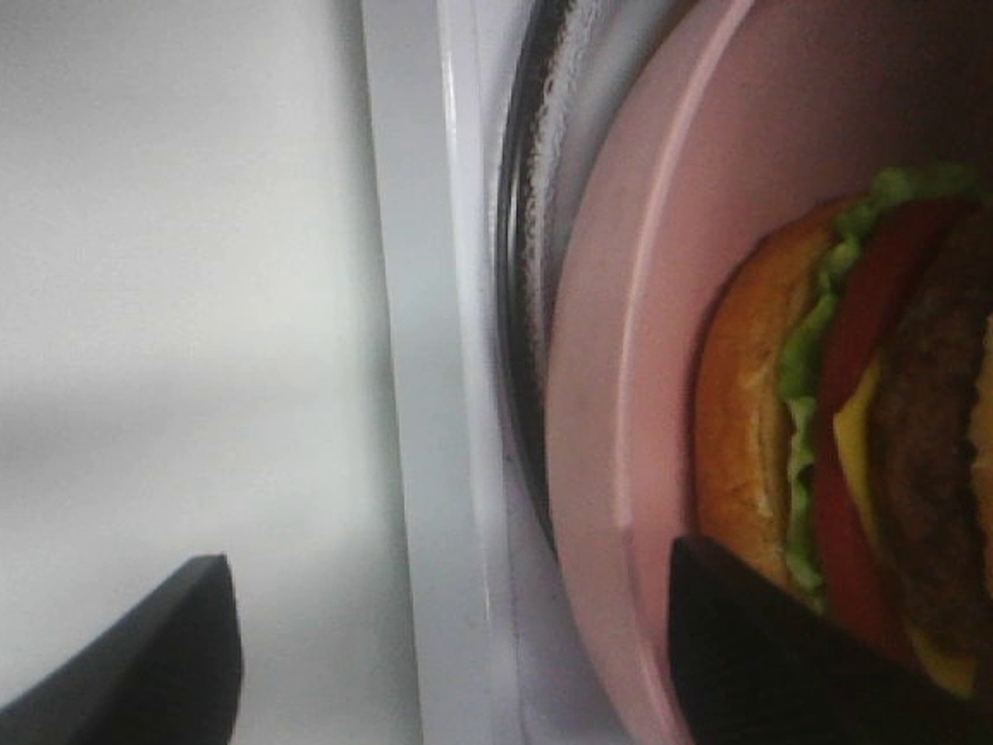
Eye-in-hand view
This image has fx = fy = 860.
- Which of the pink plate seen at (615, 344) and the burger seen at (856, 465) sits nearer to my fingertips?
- The pink plate is closer.
